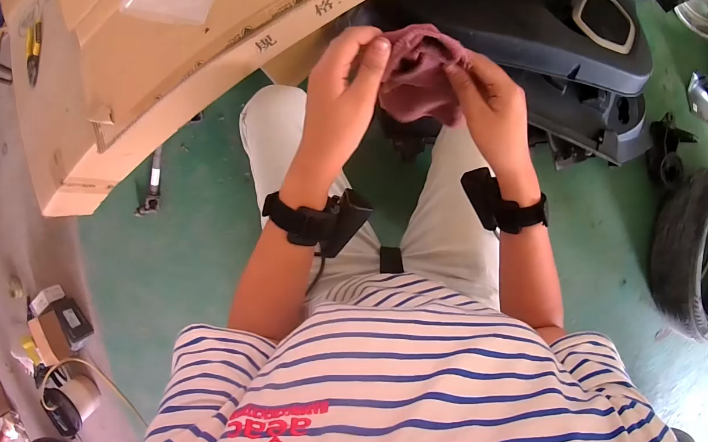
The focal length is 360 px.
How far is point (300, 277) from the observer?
349mm

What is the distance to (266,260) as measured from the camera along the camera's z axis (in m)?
0.336

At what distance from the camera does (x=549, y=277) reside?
349mm

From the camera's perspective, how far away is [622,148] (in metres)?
0.717

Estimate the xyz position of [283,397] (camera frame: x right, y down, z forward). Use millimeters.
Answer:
(-42, 104, 190)

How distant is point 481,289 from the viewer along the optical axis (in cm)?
50.1

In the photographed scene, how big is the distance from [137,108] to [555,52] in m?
0.798

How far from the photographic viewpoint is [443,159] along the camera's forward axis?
1.907ft

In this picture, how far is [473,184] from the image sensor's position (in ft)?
1.249

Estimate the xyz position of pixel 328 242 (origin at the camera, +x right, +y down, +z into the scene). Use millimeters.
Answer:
(-26, 22, 361)

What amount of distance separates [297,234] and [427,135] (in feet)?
1.979

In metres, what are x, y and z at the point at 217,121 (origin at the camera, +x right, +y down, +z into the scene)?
(-0.385, -0.287, 0.935)

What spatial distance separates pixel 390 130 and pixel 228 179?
18.19 inches

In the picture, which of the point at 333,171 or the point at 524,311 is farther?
the point at 524,311

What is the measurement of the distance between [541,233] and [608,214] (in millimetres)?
845

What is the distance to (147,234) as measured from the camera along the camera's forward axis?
0.961m

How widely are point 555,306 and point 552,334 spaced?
3.4 cm

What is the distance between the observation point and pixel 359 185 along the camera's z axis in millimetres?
941

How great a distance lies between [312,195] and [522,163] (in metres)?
0.195
